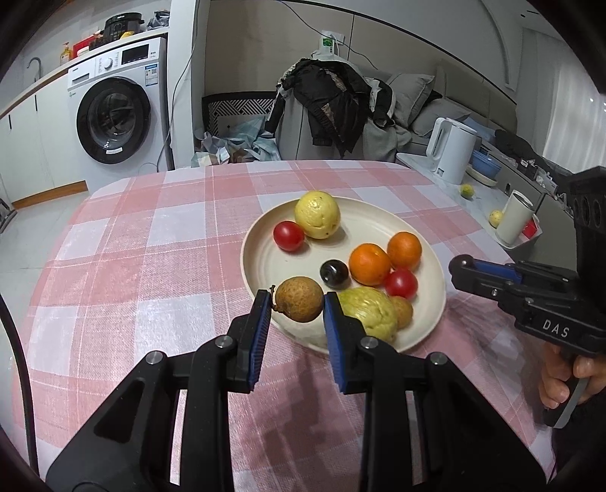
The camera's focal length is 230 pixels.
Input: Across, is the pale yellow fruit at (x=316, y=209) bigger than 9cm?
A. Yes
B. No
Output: B
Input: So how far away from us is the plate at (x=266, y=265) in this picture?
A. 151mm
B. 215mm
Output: B
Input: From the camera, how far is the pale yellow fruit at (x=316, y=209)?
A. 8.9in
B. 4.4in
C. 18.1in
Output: A
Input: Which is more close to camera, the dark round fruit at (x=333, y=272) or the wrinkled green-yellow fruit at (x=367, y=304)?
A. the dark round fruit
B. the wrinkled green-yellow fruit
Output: B
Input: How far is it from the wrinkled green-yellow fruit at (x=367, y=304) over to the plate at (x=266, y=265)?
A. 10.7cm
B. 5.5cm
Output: A
